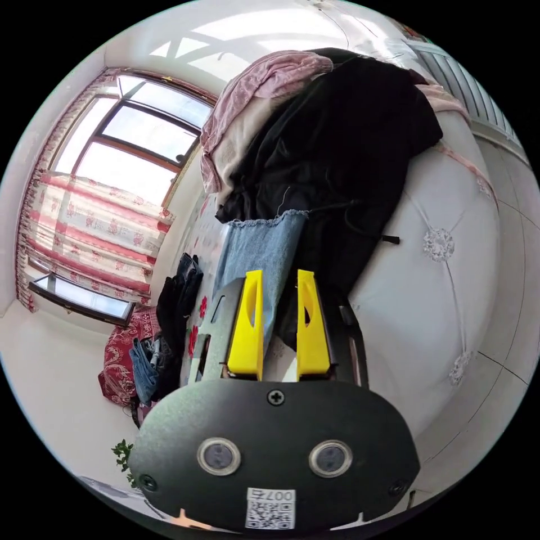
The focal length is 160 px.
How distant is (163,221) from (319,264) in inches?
70.00

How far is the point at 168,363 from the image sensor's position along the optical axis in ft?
2.02

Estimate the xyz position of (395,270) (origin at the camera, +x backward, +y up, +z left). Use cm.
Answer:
(-13.1, 0.6, -12.5)

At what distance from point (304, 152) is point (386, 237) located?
0.511ft

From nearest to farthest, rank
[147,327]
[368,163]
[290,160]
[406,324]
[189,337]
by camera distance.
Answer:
[406,324], [368,163], [290,160], [189,337], [147,327]

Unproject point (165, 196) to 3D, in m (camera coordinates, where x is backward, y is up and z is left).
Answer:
(-1.454, 0.915, 1.228)

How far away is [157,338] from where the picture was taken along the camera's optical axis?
802 millimetres

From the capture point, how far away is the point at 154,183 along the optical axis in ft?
4.55

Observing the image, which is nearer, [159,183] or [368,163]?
[368,163]

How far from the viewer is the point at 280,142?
0.18 meters

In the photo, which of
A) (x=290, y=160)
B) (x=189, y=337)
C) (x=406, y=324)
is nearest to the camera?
(x=406, y=324)

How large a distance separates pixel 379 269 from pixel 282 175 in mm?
228

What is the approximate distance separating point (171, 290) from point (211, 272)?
0.23 meters

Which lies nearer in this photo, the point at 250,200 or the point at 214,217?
the point at 250,200

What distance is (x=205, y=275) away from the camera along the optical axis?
23.99 inches

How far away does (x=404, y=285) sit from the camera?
0.12 metres

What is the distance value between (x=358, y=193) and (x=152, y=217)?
1.84m

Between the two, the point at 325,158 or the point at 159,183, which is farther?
the point at 159,183

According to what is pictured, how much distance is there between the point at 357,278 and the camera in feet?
0.54

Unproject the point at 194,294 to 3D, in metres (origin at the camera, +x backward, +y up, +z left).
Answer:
(-0.636, -0.081, 0.333)

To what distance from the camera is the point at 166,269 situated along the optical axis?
151.0 cm

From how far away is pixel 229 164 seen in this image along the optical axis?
35.5 centimetres

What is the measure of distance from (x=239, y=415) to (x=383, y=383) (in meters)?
0.15
